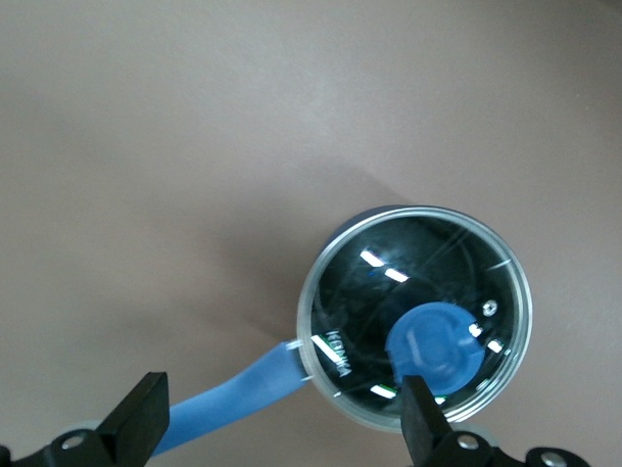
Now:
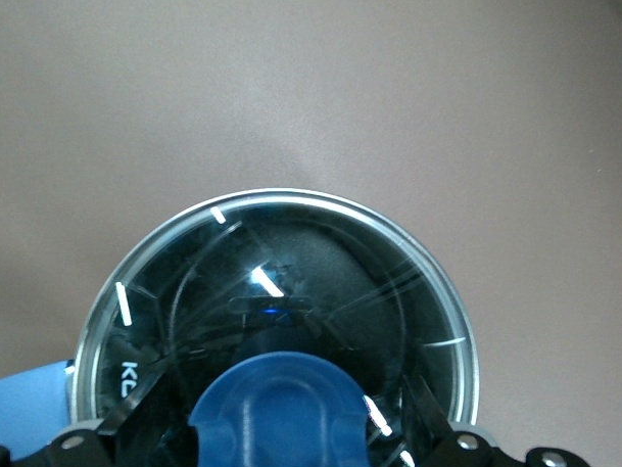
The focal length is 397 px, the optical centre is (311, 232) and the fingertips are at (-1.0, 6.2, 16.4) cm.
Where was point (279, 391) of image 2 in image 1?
[424, 323]
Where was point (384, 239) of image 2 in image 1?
[446, 220]
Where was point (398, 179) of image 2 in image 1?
[440, 163]
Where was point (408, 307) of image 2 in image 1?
[469, 247]
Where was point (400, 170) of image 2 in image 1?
[440, 156]
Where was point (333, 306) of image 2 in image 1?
[425, 264]
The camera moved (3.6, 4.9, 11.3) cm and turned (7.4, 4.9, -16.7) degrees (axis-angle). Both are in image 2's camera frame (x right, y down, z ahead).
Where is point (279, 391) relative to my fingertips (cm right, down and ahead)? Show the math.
In image 1: (424, 323)
Lens distortion: small
Corrected for the turn = (424, 323) rotated by (-7.4, -4.9, 16.7) degrees = (354, 401)
Disparity in x = 354 − 279 = 75 px
Pixels from centre = 354 − 311 = 43 px
Depth = (focal length × move right − pixels from centre × move ahead) ÷ disparity = (397 × 3.6 − 43 × 11.3) ÷ 75 = (1429.2 − 485.9) ÷ 75 = 943.3 ÷ 75 = 12.6 cm
Right of the camera = (x − centre x) × depth ÷ focal length = (279 − 311) × 12.6 ÷ 397 = -1.0 cm
Down from the camera = (y − centre y) × depth ÷ focal length = (391 − 232) × 12.6 ÷ 397 = 5.0 cm
From the fingertips = (right, down, depth) − fingertips = (-1.0, 5.0, 12.6) − (-1.0, 6.2, 16.4) = (0.0, -1.2, -3.8) cm
Is that point where the fingertips would close? maybe
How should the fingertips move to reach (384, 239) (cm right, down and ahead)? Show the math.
In image 1: (446, 220)
Lens distortion: small
Corrected for the turn = (446, 220) rotated by (-7.4, -4.9, 16.7) degrees = (401, 304)
Disparity in y = 304 − 239 = 65 px
Pixels from centre = 304 − 232 = 72 px
Depth = (focal length × move down − pixels from centre × move ahead) ÷ disparity = (397 × 4.9 − 72 × 11.3) ÷ 65 = (1945.3 − 813.6) ÷ 65 = 1131.7 ÷ 65 = 17.4 cm
Right of the camera = (x − centre x) × depth ÷ focal length = (384 − 311) × 17.4 ÷ 397 = 3.2 cm
Down from the camera = (y − centre y) × depth ÷ focal length = (239 − 232) × 17.4 ÷ 397 = 0.3 cm
From the fingertips = (right, down, depth) − fingertips = (3.2, 0.3, 17.4) − (-1.0, 6.2, 16.4) = (4.2, -5.9, 1.0) cm
Is that point where the fingertips would close? no
